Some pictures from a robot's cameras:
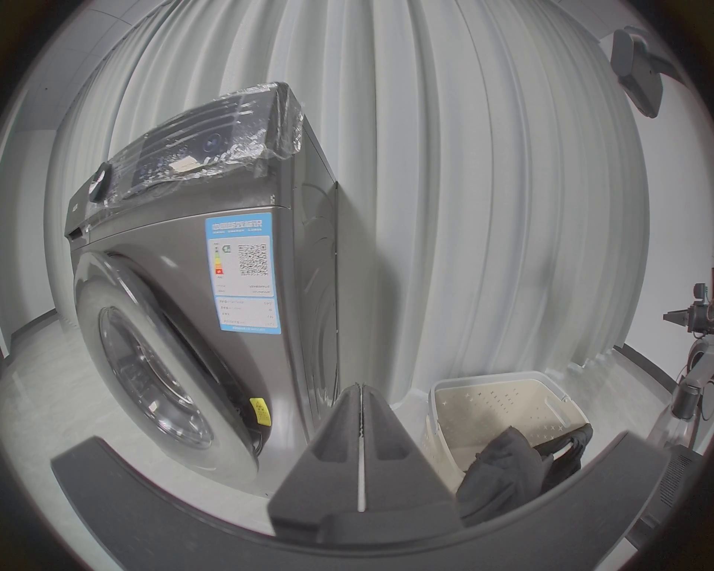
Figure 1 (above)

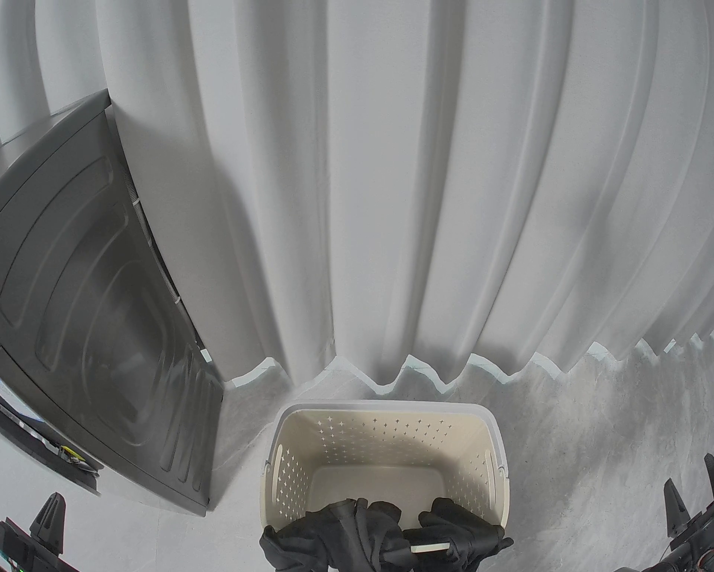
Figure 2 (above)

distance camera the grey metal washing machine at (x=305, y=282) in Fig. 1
8.9 inches

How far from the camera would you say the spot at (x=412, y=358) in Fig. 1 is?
28.5 inches

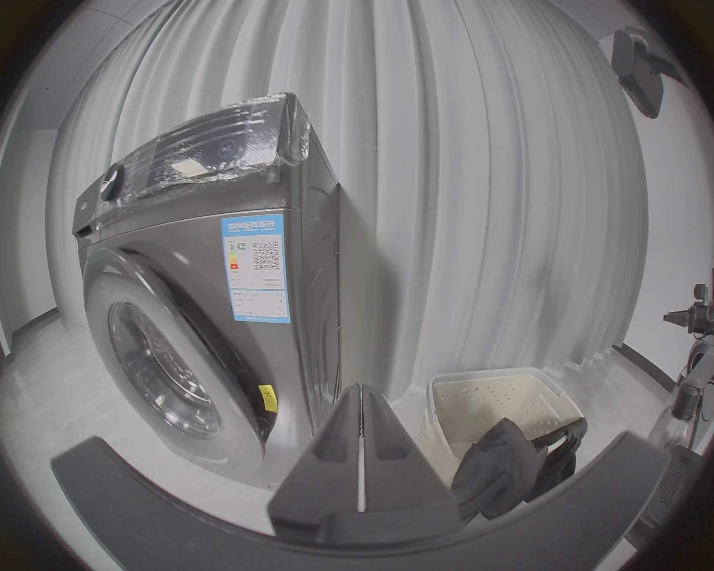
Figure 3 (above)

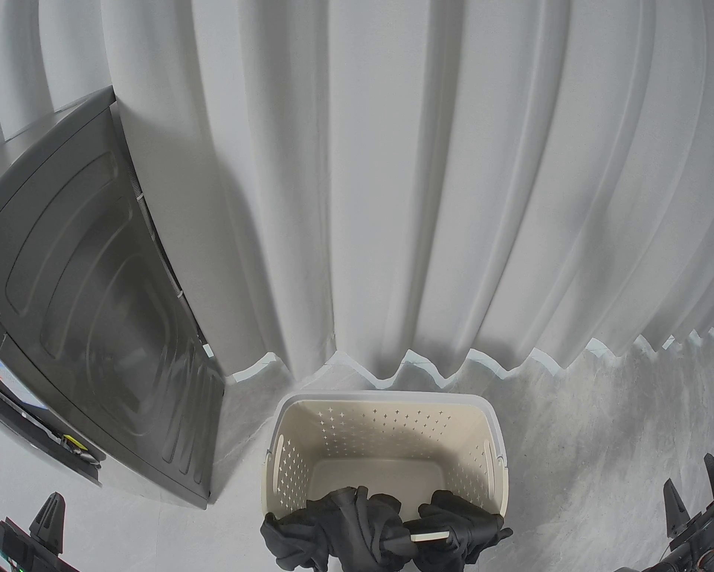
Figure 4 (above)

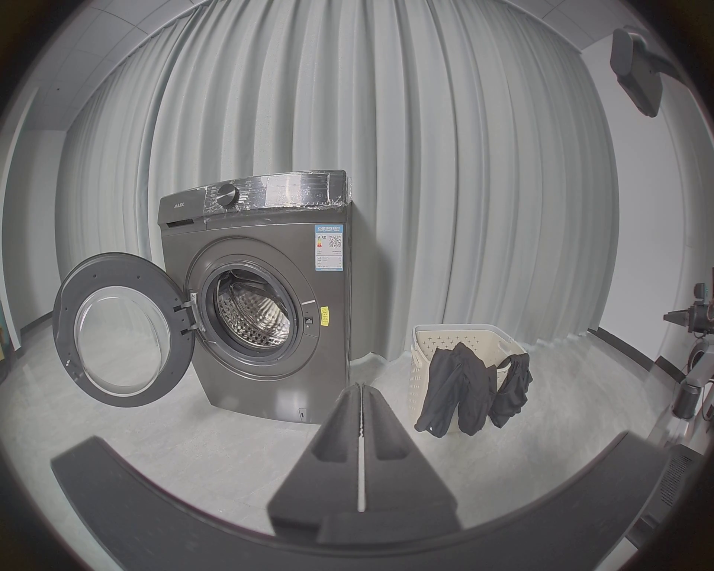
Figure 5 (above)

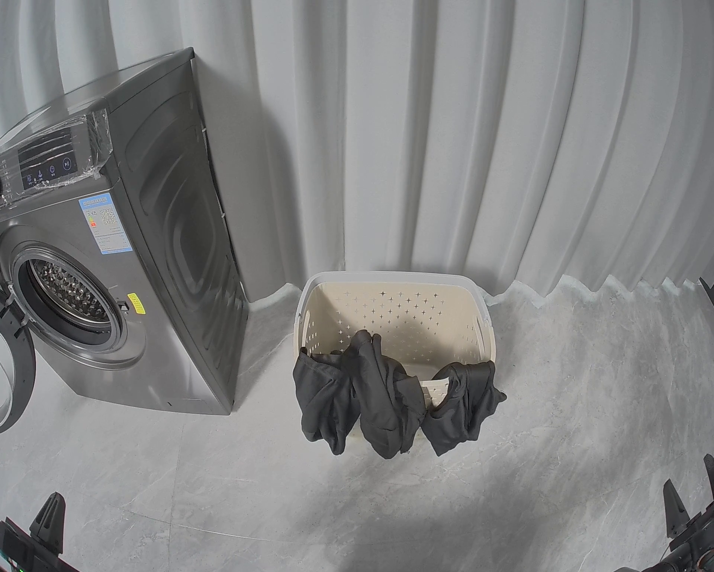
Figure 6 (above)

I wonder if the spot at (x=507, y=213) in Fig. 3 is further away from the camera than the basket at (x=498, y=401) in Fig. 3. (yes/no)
Yes

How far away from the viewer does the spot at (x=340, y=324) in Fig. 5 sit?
20.1 inches

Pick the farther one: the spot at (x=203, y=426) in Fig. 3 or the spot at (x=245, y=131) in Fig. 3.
The spot at (x=203, y=426) in Fig. 3

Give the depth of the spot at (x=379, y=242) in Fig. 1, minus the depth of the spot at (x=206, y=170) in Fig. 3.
19.1 inches

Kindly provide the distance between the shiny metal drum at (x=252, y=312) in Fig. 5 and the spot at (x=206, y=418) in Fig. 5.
20.2 inches

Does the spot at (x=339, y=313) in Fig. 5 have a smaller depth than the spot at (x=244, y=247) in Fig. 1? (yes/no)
No

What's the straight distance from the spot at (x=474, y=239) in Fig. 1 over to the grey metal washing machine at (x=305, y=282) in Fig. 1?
22.1 inches

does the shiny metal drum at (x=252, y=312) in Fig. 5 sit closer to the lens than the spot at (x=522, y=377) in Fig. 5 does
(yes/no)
No

